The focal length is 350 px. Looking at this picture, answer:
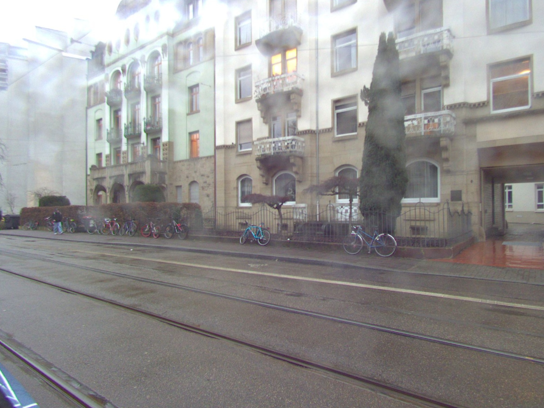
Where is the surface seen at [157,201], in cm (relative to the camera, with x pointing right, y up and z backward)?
(-722, 16, -2198)

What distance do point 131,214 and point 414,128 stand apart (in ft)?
53.2

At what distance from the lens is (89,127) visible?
36717 millimetres

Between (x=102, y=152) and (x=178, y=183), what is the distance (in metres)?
12.9

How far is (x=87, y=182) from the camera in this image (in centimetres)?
3681

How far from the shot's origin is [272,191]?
69.3 feet

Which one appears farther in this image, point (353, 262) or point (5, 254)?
point (5, 254)

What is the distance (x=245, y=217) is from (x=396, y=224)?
12.6 meters

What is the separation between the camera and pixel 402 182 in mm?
11404

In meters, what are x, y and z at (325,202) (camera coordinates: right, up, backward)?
(2.99, 0.08, -19.20)

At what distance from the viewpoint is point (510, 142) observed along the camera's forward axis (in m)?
13.7

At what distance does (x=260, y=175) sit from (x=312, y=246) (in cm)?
921

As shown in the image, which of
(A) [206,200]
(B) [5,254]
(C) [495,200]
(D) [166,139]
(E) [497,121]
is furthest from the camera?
(D) [166,139]

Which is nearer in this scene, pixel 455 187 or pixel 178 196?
pixel 455 187

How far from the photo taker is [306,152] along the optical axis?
19519 mm

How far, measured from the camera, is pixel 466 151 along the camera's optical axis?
1463 cm

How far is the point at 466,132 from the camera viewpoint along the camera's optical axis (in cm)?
1462

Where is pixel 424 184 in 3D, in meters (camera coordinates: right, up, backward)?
(7.20, 0.87, -16.22)

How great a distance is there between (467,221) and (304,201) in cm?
856

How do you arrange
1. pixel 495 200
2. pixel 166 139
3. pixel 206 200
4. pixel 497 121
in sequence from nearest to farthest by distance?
pixel 497 121 → pixel 495 200 → pixel 206 200 → pixel 166 139

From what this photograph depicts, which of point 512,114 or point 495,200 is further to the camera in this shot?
point 495,200

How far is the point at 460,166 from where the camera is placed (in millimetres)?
14714

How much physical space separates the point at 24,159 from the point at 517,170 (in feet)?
214
